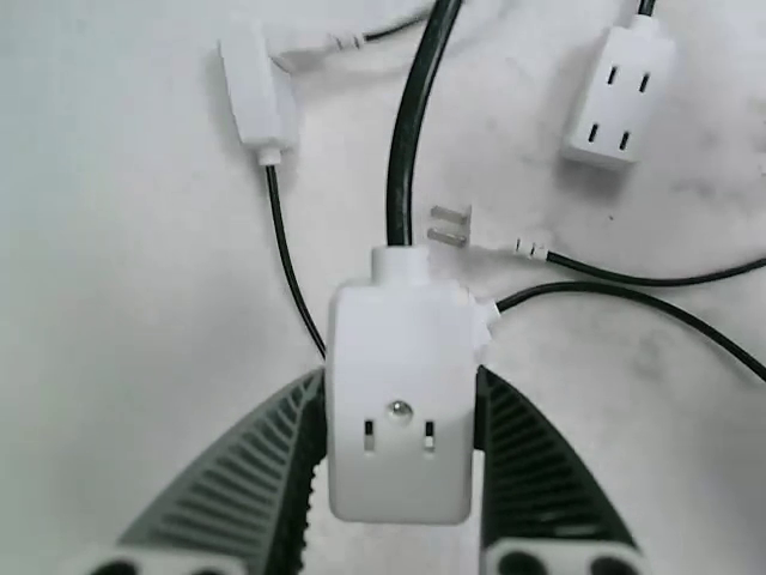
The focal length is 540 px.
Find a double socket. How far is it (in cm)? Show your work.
Location: (619, 90)
Opposite edges: (588, 79), (656, 106)
Size in pixels = √((656 - 588)² + (106 - 79)²) = 73 px
Real size ≈ 2.7 cm
Distance = focal length × real size / size in pixels = 540 × 2.7 / 73 = 20.0 cm
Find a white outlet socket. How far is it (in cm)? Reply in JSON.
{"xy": [397, 419], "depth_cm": 11.2}
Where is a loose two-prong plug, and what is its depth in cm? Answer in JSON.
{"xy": [449, 229], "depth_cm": 24.3}
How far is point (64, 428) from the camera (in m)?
0.296
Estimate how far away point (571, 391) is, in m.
0.245
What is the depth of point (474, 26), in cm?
22.8
